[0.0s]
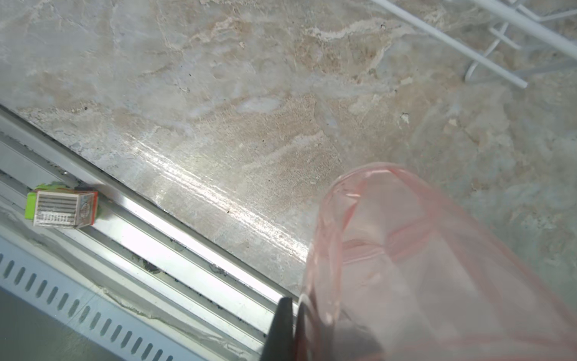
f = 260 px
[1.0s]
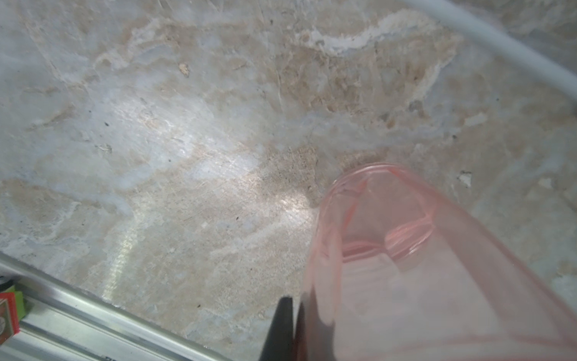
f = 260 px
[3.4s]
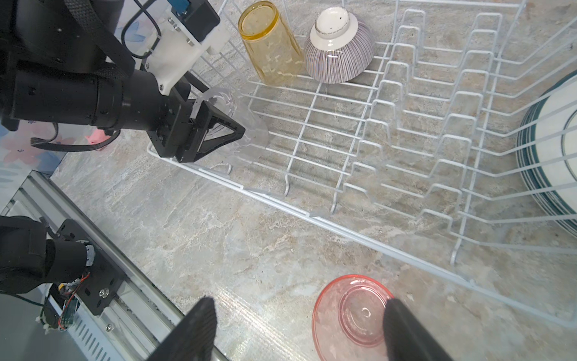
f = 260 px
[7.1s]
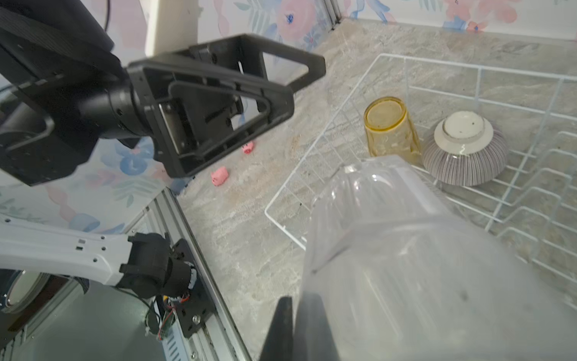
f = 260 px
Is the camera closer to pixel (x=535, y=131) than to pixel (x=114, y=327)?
yes
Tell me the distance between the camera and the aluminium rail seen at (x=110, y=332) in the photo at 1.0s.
about 19.0 centimetres
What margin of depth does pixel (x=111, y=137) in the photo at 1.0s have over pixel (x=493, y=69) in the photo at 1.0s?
about 2.4 centimetres
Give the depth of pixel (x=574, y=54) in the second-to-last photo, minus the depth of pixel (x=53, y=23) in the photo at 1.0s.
18.6 centimetres
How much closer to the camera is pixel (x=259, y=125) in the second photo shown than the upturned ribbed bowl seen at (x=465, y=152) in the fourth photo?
20.4 centimetres
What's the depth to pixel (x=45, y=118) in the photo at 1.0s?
about 13.7 centimetres
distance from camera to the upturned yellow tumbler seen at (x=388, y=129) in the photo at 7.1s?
about 36.3 centimetres
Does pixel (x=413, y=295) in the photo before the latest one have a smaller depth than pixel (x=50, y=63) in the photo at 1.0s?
no
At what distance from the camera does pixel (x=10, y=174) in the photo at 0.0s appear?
about 23.9 centimetres
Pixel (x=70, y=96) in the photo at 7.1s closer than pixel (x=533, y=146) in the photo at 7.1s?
yes
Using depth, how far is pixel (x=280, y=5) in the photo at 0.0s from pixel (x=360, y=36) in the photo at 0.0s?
about 7.2 centimetres
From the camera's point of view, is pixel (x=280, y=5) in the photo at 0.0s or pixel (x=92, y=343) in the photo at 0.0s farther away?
pixel (x=92, y=343) in the photo at 0.0s
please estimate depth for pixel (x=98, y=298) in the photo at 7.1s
about 66.8 centimetres
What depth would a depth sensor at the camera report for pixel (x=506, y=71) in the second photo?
about 11.4 centimetres
